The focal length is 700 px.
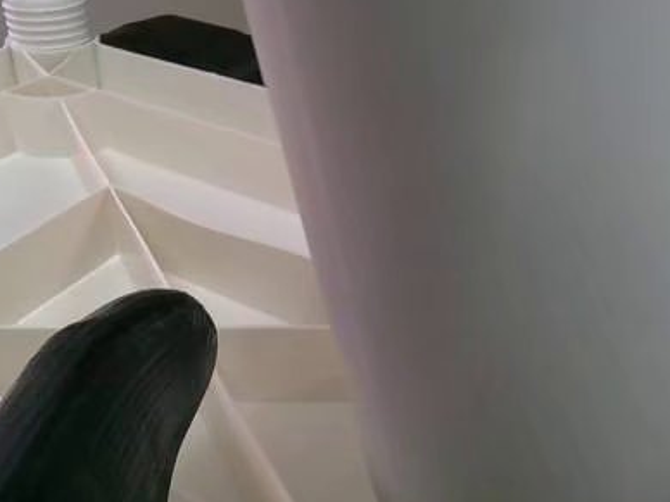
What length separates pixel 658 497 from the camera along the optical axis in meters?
0.063

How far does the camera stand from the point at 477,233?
53mm

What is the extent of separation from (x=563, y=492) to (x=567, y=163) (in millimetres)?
29

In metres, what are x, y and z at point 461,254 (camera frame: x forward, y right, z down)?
(0.053, 0.010, 0.000)

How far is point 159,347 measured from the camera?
0.080 m

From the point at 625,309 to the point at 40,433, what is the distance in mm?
51

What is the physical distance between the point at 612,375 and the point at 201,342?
5.1 cm

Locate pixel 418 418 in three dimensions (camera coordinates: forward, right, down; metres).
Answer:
(0.062, 0.007, 0.015)

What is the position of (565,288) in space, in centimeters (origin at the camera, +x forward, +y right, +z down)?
(5.4, 1.8, 0.3)

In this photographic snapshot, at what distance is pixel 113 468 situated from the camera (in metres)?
0.066

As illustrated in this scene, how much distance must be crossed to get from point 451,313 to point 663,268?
0.055 ft

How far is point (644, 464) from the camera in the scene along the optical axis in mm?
60

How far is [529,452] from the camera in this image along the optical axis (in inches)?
2.33

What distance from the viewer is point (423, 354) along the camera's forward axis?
0.058 m

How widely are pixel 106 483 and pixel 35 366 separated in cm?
1.5

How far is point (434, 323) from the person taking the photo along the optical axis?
2.23 inches

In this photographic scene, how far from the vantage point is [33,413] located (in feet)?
0.213
